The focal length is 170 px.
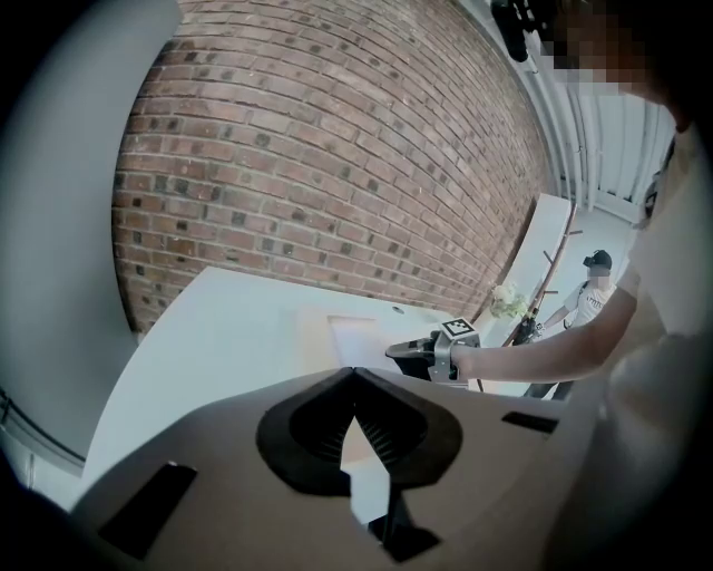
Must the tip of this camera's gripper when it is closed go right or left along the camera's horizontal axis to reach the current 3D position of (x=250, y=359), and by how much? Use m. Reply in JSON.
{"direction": "left", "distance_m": 0.200}

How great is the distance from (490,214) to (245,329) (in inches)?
49.41

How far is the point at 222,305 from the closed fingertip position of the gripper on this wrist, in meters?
0.405

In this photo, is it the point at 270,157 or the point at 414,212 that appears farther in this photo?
the point at 414,212

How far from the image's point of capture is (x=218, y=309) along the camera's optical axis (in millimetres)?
333

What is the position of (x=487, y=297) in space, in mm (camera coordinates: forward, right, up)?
(1231, 1159, -101)

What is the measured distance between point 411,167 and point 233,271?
723mm

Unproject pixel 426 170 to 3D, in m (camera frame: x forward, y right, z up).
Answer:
(0.549, 0.283, 0.449)

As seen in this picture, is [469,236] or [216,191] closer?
[216,191]

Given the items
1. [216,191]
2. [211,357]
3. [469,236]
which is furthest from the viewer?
[469,236]

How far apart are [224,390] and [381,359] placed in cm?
33.4

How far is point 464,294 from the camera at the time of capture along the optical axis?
3.436ft

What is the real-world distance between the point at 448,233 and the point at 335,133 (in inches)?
25.48

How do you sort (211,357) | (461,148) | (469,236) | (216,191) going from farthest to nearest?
(469,236) → (461,148) → (216,191) → (211,357)

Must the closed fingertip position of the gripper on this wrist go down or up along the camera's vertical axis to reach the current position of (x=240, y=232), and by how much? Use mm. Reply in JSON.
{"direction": "up", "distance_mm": 216}

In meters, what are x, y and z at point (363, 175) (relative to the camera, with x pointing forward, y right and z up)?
(0.495, 0.035, 0.361)

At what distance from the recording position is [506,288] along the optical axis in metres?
0.520

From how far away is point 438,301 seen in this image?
3.157ft

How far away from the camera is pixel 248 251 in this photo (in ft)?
1.584

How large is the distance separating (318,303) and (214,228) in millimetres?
402

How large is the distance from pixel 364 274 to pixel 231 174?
1.878 feet

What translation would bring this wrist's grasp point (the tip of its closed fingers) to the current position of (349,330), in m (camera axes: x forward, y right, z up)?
(0.338, -0.019, -0.069)

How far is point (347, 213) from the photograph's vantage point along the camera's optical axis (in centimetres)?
53.8

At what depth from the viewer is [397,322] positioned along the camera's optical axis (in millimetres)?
610

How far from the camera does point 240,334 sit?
309 mm

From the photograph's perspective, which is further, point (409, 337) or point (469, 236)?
point (469, 236)

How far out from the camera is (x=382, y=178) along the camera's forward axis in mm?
519
